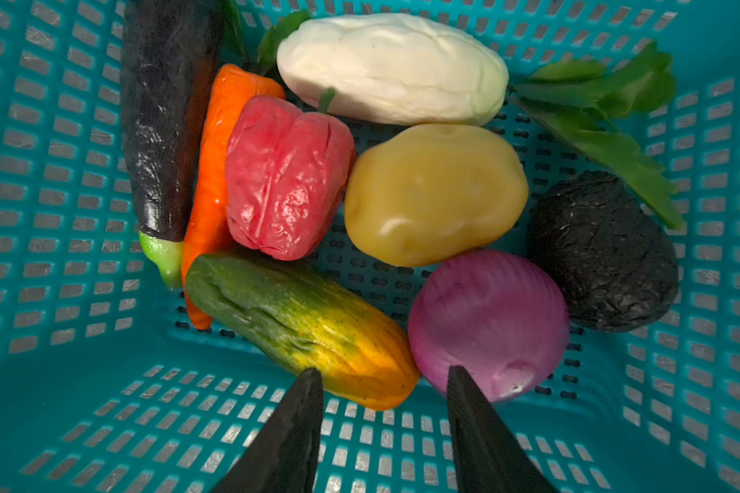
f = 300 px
**To bring the dark wrinkled avocado within the gripper's grasp, should the gripper travel toward the camera image's right side?
A) yes B) no**
A) yes

**To put the dark wrinkled avocado dead centre, is aiming the camera a bit more to the right the correct fix?
A) yes B) no**
A) yes

